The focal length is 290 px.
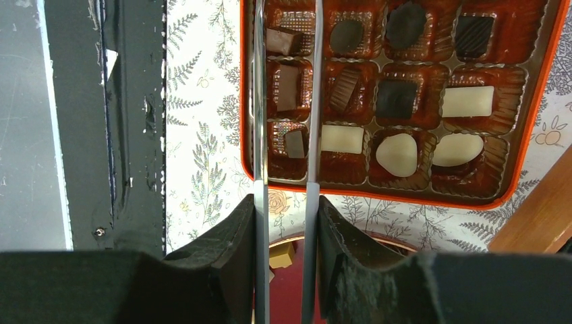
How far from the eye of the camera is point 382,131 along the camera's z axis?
0.219m

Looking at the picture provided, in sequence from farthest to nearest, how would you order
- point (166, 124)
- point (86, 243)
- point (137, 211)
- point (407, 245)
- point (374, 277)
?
point (86, 243)
point (137, 211)
point (166, 124)
point (407, 245)
point (374, 277)

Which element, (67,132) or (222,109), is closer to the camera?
(222,109)

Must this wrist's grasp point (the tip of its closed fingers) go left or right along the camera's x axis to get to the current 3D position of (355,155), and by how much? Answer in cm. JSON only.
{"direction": "right", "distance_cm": 5.3}

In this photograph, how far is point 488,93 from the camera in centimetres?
19.8

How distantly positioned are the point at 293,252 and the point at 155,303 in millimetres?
256

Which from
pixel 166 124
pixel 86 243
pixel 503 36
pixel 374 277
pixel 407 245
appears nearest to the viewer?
pixel 374 277

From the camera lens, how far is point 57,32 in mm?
270

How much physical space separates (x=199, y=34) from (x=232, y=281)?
0.788ft

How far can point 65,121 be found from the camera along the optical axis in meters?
0.296

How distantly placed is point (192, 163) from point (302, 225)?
0.404ft

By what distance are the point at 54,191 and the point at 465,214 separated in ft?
1.391

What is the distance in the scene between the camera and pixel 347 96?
0.708 feet

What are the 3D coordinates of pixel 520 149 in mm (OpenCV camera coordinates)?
(142, -10, 177)

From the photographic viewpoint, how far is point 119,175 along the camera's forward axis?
12.03 inches

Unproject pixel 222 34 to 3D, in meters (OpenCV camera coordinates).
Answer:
(-0.056, -0.111, 0.246)

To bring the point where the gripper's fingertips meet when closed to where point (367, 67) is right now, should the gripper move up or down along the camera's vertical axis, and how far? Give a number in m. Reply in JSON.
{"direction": "up", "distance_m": 0.089}

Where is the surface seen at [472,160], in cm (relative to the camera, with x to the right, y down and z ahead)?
(13.2, -0.3, 20.7)

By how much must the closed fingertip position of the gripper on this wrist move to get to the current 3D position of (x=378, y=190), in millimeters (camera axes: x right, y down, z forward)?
(63, -1, 54)

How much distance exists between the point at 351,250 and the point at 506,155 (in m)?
0.165

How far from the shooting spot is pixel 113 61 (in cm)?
27.0

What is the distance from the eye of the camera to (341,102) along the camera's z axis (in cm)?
22.0

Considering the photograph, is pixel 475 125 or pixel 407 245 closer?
pixel 475 125

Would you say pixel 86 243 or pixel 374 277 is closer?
pixel 374 277

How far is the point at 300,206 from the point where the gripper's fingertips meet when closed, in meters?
0.130

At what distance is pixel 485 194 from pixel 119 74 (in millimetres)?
321

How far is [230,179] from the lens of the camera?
0.284 m
